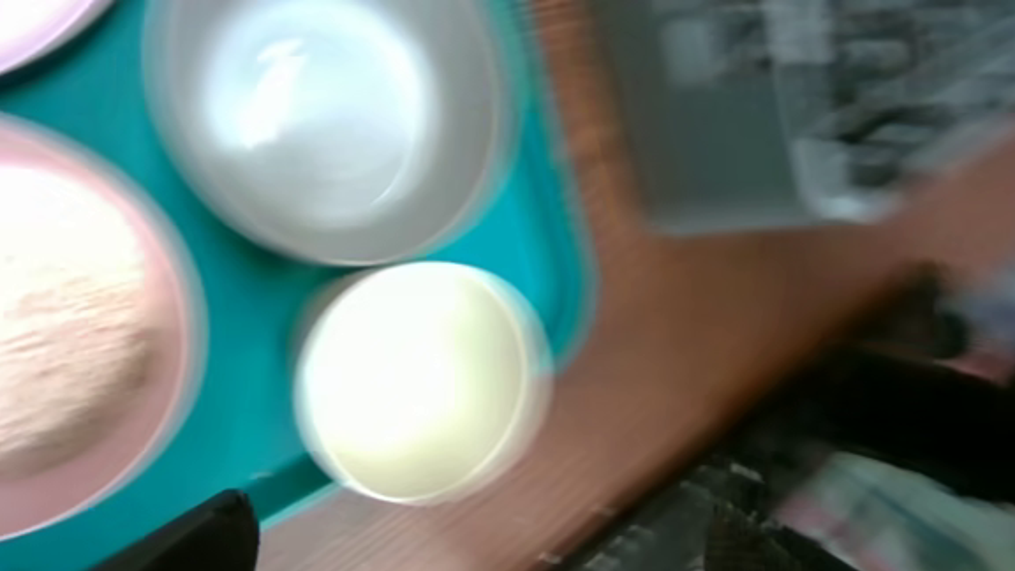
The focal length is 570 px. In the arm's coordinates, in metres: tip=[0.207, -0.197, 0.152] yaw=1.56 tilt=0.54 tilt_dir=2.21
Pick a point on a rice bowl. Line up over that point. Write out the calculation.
Rice bowl: pixel (25, 353)
Going straight down, the gripper lands at: (352, 388)
Gap right in the image ≈ -0.096 m
Gap up in the image ≈ 0.008 m
Image right, in the arm's axes = (cos(yaw), sin(yaw)) = (cos(1.56), sin(1.56)) = (0.011, 1.000)
Image up, in the arm's axes = (-sin(yaw), cos(yaw)) = (-1.000, 0.011)
Move = gap right * image right + gap up * image up = -0.096 * (0.011, 1.000) + 0.008 * (-1.000, 0.011) = (-0.009, -0.096) m
Goal = tip + move = (0.207, -0.197) + (-0.009, -0.096) = (0.198, -0.293) m
Length of the move = sqrt((-0.009)^2 + (-0.096)^2) = 0.096 m
Lined up before moving (within 0.02 m)? 0.096 >= 0.02, so no
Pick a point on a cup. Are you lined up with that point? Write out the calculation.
Cup: pixel (422, 381)
Going straight down, the gripper lands at: (352, 388)
Gap right in the image ≈ 0.023 m
Gap up in the image ≈ -0.001 m
Image right, in the arm's axes = (cos(yaw), sin(yaw)) = (cos(1.56), sin(1.56)) = (0.011, 1.000)
Image up, in the arm's axes = (-sin(yaw), cos(yaw)) = (-1.000, 0.011)
Move = gap right * image right + gap up * image up = 0.023 * (0.011, 1.000) + (-0.001) * (-1.000, 0.011) = (0.001, 0.023) m
Goal = tip + move = (0.207, -0.197) + (0.001, 0.023) = (0.208, -0.174) m
Length of the move = sqrt(0.001^2 + 0.023^2) = 0.023 m
Lined up (within 0.02 m)? 0.023 >= 0.02, so no
